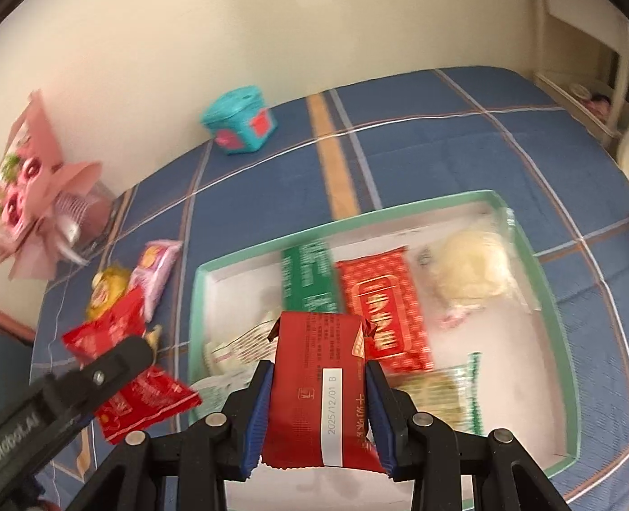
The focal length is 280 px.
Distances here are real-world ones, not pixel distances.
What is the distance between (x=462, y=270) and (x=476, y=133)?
0.748 feet

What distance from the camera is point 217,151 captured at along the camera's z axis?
43.1cm

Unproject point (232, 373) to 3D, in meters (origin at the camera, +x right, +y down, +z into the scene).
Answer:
(-0.063, 0.088, 0.190)

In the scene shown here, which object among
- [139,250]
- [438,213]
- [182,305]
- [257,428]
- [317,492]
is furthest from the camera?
[139,250]

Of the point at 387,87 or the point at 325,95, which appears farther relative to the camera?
the point at 325,95

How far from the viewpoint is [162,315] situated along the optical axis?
287mm

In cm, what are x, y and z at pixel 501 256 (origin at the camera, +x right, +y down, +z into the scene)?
(12.4, -0.4, 15.5)

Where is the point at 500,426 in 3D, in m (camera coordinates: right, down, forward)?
(0.135, 0.115, 0.136)

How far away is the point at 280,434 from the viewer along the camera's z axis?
8.6 centimetres

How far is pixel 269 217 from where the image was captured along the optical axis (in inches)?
11.96

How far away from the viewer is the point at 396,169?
28.4 cm

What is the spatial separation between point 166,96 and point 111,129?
0.137 m

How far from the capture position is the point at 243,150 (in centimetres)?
38.9

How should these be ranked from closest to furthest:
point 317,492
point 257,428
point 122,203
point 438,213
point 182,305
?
point 257,428
point 317,492
point 438,213
point 182,305
point 122,203

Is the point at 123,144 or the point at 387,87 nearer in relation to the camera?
the point at 387,87

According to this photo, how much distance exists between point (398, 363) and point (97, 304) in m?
0.376

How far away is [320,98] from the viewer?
422 millimetres

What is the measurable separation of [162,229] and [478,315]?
40.4cm

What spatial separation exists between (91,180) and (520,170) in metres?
0.584

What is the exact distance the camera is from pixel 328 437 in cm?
8.3

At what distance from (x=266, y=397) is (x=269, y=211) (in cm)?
24.4

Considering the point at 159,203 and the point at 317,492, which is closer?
the point at 317,492

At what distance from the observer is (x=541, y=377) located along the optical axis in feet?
0.460
